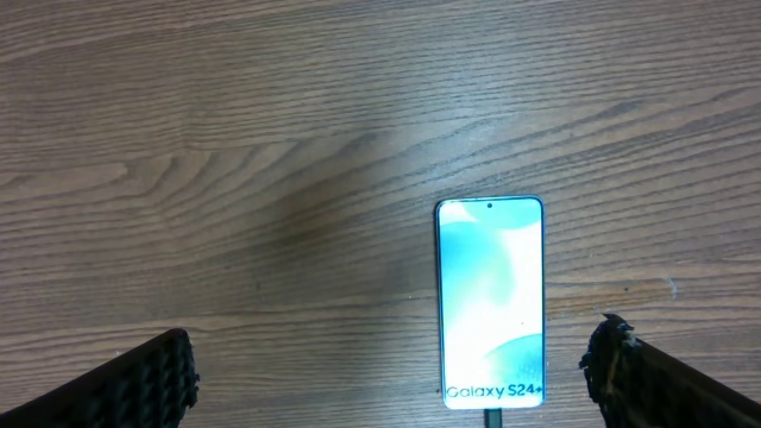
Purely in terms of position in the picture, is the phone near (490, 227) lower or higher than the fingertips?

higher

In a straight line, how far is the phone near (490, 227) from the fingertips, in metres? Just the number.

0.194

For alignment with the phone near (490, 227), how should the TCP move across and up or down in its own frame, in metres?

right: 0.077; down: 0.056

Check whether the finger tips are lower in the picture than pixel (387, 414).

no

